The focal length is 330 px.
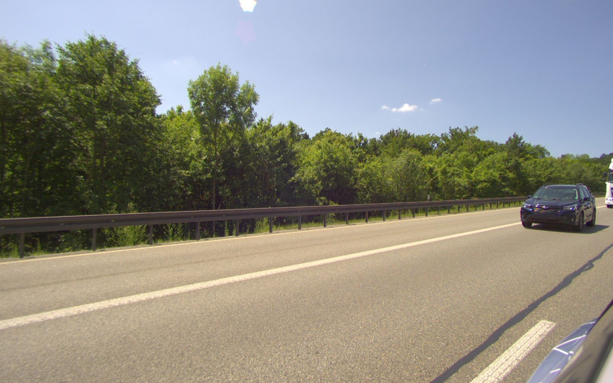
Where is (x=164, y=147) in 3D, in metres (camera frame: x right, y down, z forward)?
(-7.24, -2.16, 16.58)

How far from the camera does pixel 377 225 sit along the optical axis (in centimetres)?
1280

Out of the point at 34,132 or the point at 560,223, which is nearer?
the point at 560,223

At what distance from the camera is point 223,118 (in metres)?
18.1

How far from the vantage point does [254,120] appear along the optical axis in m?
20.3

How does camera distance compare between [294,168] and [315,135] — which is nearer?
[294,168]

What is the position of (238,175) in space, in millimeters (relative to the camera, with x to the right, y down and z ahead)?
(-4287, -960, 20717)

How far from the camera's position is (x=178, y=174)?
1623 cm

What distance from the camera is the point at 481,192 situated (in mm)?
37249

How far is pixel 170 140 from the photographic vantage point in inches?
688

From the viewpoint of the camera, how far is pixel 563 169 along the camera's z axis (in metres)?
57.0

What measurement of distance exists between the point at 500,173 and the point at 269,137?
1189 inches

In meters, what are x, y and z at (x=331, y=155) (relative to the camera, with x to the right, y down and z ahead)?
(1.65, -2.26, 21.57)

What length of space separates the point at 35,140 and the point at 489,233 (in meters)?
18.3

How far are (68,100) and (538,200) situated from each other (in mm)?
18921

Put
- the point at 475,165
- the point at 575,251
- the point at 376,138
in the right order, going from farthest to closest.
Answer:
the point at 376,138
the point at 475,165
the point at 575,251

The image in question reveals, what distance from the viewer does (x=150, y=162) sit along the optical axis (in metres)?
14.6

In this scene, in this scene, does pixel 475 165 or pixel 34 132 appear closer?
pixel 34 132

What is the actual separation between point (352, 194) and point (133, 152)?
17.2 meters

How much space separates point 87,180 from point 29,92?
14.4 feet

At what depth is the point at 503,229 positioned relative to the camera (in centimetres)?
1184

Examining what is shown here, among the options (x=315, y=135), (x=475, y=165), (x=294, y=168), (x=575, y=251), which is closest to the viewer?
(x=575, y=251)

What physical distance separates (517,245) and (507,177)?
35.3 metres
